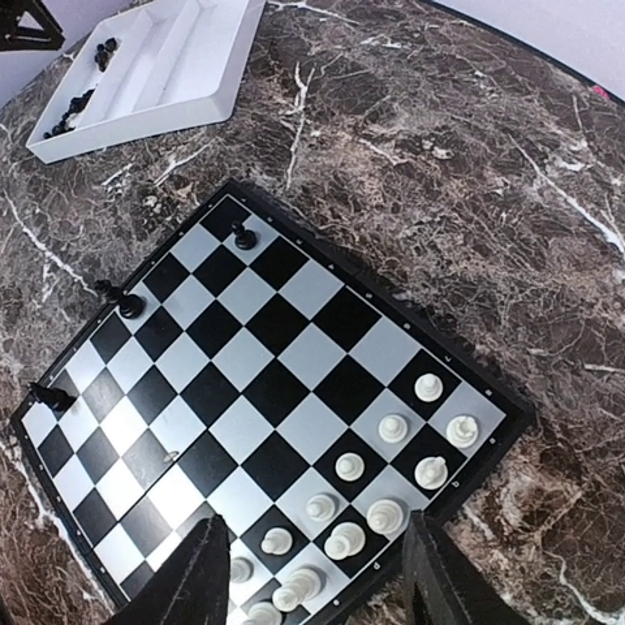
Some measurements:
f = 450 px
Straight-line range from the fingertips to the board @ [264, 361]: 189mm.
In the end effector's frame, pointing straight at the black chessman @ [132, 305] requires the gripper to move down.
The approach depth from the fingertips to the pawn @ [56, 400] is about 178mm.
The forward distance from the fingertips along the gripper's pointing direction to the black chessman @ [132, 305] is 221mm.
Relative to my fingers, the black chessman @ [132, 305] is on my left.
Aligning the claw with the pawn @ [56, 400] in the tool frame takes 198mm left and 101mm down.
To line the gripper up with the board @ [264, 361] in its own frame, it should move 32mm left and 60mm down.
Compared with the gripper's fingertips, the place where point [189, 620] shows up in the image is lower.
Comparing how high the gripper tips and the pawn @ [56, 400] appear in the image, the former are lower.
